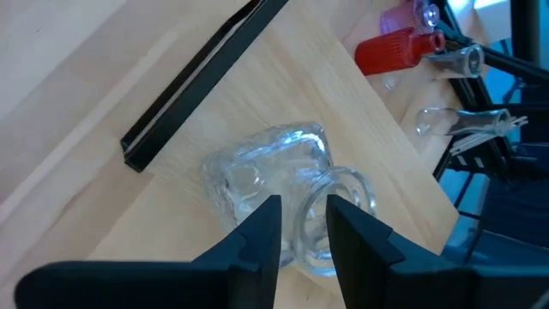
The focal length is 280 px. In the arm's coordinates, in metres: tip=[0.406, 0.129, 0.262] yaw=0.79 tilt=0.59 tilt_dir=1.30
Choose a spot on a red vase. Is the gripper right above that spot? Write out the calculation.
Red vase: pixel (391, 51)
Where the gripper would land: (211, 172)
Offset right in the image: about 0.295 m
Offset up in the image: about 0.151 m
Image right, in the arm's axes = (cos(yaw), sin(yaw)) = (cos(0.79), sin(0.79)) = (0.704, 0.710)
Image up, in the arm's axes = (-sin(yaw), cos(yaw)) = (-0.710, 0.704)
Move = offset right * image right + offset up * image up = 0.295 * (0.704, 0.710) + 0.151 * (-0.710, 0.704) = (0.100, 0.316) m
New position = tip + move = (0.406, 0.129) + (0.100, 0.316) = (0.506, 0.445) m
Distance to move = sqrt(0.100^2 + 0.316^2) = 0.331 m
Lined up (within 0.02 m)? 0.331 >= 0.02, so no
